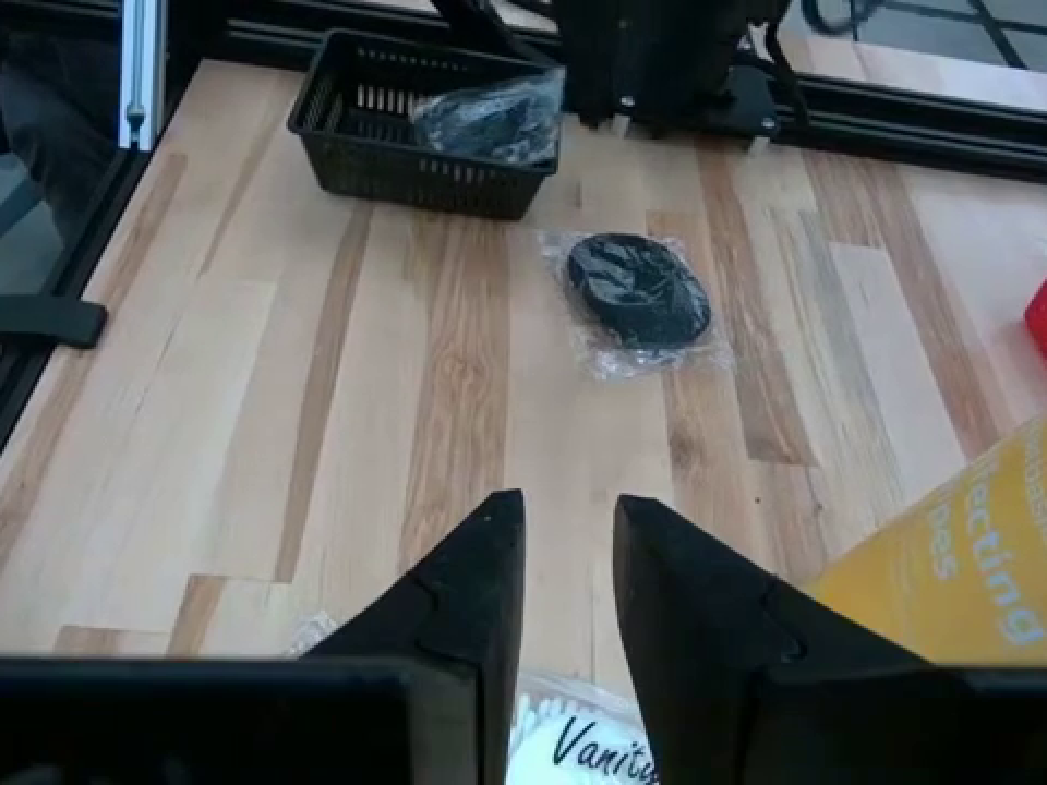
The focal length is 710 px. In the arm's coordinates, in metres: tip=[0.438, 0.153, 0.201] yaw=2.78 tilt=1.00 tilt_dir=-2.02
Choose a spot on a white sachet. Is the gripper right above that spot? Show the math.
White sachet: at (596, 749)
Spot straight below the gripper: (462, 756)
Gap right in the image ≈ 0.049 m
Gap up in the image ≈ -0.001 m
Image right, in the arm's axes = (cos(yaw), sin(yaw)) = (cos(2.78), sin(2.78)) = (-0.935, 0.354)
Image up, in the arm's axes = (-sin(yaw), cos(yaw)) = (-0.354, -0.935)
Move = gap right * image right + gap up * image up = 0.049 * (-0.935, 0.354) + (-0.001) * (-0.354, -0.935) = (-0.045, 0.018) m
Goal = tip + move = (0.438, 0.153) + (-0.045, 0.018) = (0.393, 0.171) m
Distance to move = sqrt((-0.045)^2 + 0.018^2) = 0.048 m
Lined up (within 0.02 m)? 0.048 >= 0.02, so no
